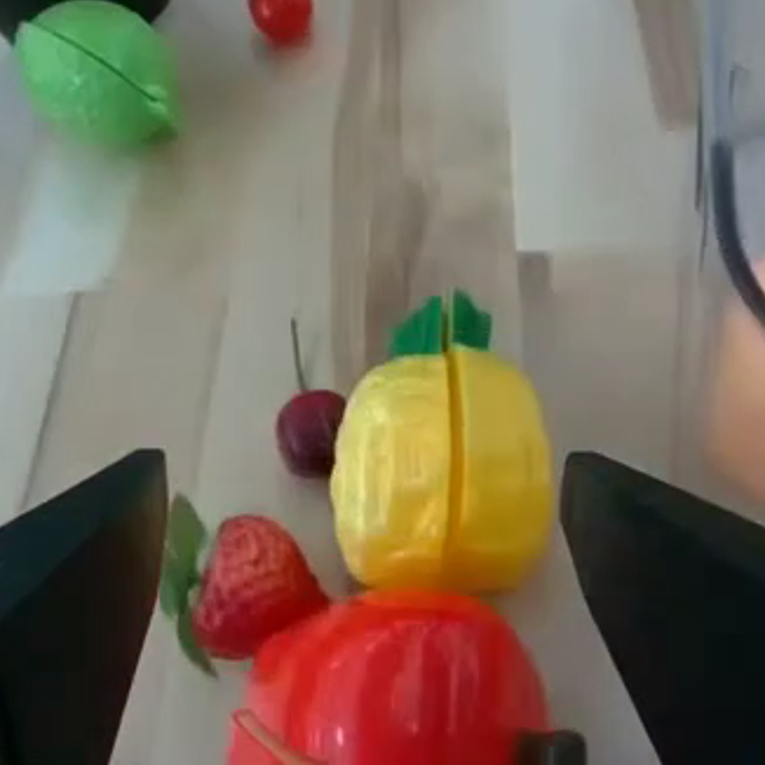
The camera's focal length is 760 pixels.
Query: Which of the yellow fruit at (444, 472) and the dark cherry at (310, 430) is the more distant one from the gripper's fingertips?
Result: the dark cherry
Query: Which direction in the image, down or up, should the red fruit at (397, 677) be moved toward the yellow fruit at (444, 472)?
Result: up
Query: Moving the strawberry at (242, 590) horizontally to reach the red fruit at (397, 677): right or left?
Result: right
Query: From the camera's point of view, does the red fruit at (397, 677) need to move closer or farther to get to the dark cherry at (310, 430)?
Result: farther
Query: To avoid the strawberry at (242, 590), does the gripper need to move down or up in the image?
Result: up
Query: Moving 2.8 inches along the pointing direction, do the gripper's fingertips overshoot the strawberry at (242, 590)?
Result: yes
